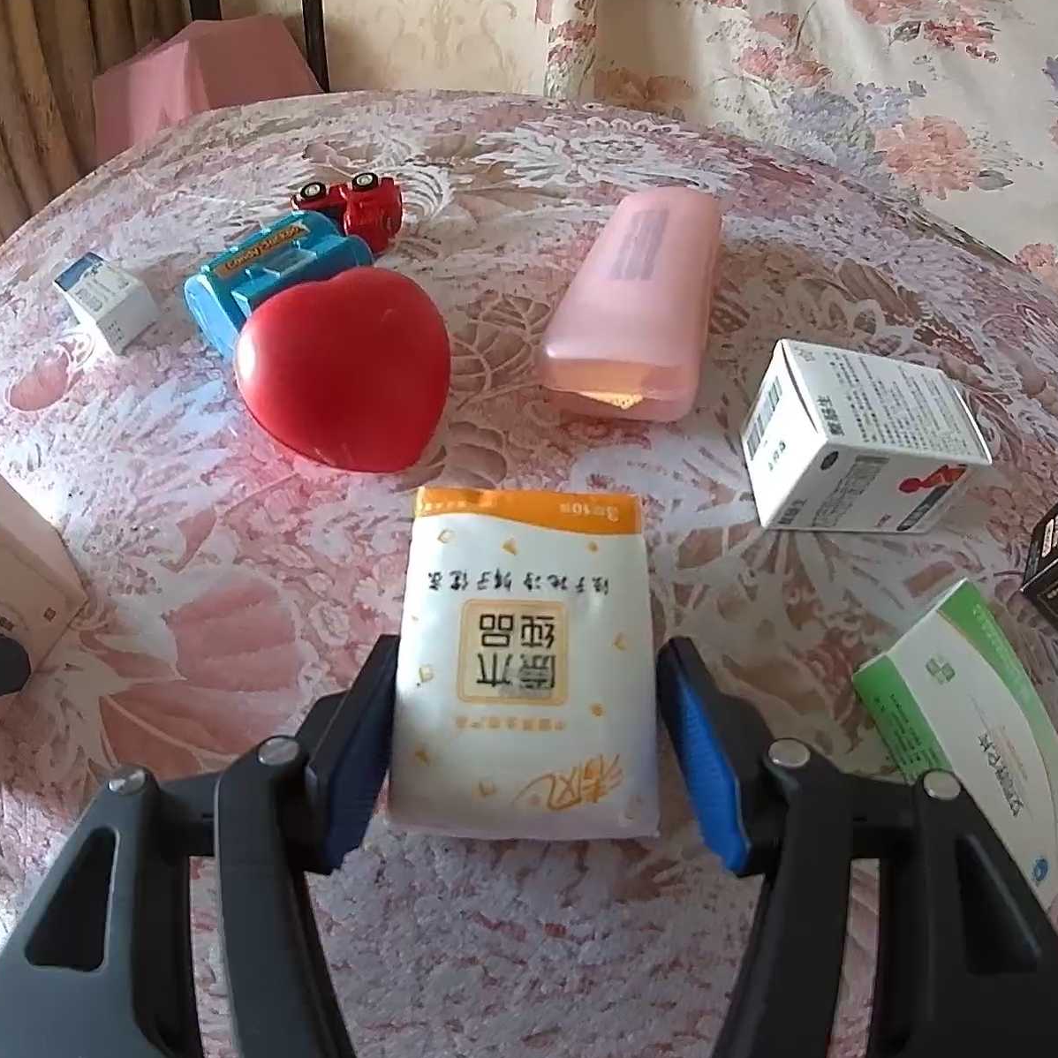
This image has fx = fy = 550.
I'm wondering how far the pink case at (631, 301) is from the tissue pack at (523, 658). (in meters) Looks like 0.113 m.
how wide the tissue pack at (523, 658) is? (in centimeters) Looks like 4.8 cm.
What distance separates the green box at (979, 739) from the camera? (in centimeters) Somewhere near 9.6 cm.
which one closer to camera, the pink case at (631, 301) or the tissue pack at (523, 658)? Going with the tissue pack.
